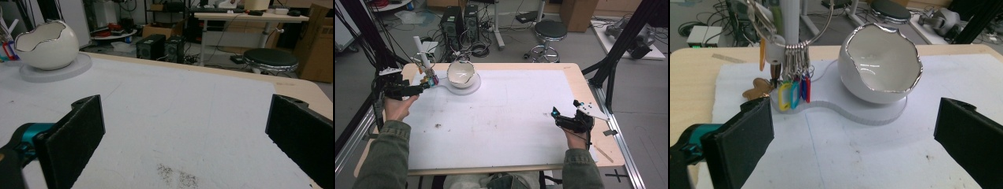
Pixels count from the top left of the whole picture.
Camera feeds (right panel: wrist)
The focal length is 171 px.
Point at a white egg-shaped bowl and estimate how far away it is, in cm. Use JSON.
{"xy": [879, 65], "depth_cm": 32.7}
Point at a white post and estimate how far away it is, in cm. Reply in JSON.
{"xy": [790, 20], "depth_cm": 18.0}
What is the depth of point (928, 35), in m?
2.03
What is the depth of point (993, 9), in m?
1.08
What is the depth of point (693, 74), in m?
0.30
